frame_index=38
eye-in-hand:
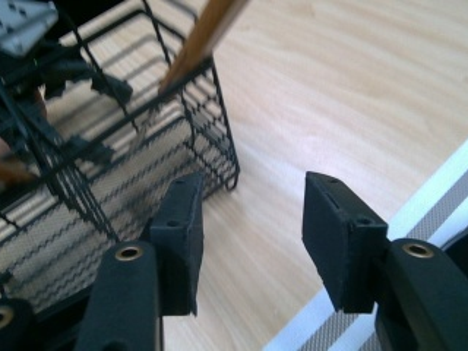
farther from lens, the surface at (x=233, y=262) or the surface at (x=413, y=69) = the surface at (x=413, y=69)
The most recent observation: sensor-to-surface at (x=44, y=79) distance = 28cm
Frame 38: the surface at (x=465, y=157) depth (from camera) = 24cm
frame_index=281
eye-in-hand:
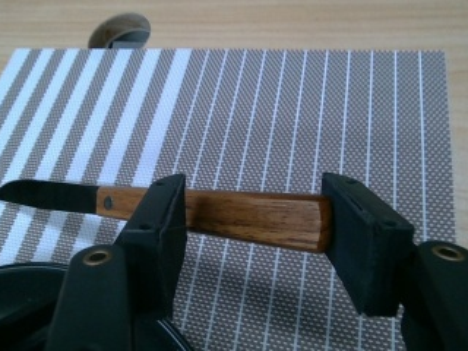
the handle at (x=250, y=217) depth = 10cm
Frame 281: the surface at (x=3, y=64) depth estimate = 25cm
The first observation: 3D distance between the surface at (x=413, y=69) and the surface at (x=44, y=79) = 34cm
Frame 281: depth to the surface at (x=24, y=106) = 22cm
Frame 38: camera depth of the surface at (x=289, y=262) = 22cm
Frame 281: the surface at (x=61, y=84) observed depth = 23cm
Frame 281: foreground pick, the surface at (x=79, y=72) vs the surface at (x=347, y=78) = the surface at (x=347, y=78)
